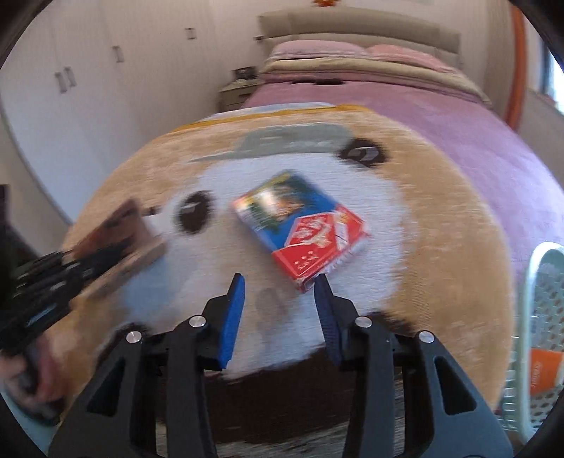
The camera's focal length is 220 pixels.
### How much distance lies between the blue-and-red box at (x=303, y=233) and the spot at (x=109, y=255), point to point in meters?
0.143 m

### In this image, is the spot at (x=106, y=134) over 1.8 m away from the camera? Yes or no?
no

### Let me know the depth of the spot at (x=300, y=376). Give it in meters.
0.100 m

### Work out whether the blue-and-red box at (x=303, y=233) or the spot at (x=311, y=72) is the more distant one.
the spot at (x=311, y=72)

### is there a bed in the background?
yes, there's a bed at the back of the room.

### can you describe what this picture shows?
a black two-fingered gripper reaches over a table with a brown, white and black pattern toward a blue and red box, with another gripper at the left and a pink-covered bed behind.

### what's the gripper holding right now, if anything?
nothing, its black fingers are open and empty.

